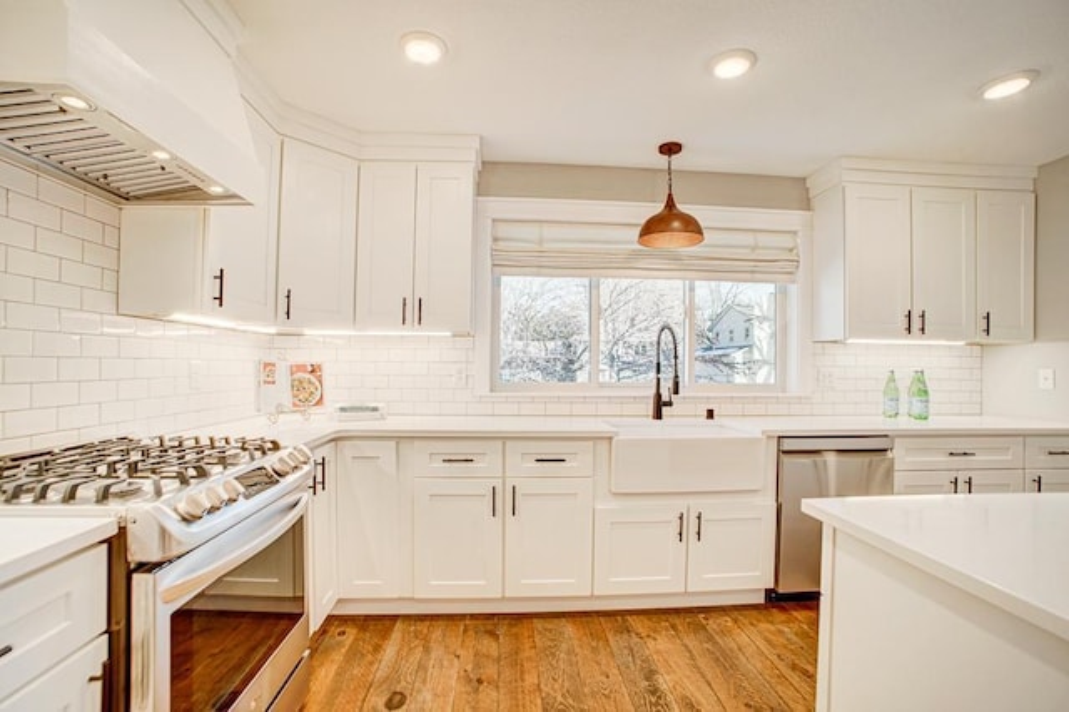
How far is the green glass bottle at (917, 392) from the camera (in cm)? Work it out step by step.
Edges: (919, 369), (918, 420)
Real size ≈ 30.3 cm
Size in pixels = sqrt((919 - 918)^2 + (420 - 369)^2) = 51 px
Focal length ≈ 480 px
Depth = focal length * real size / size in pixels = 480 * 30.3 / 51 = 285.2 cm
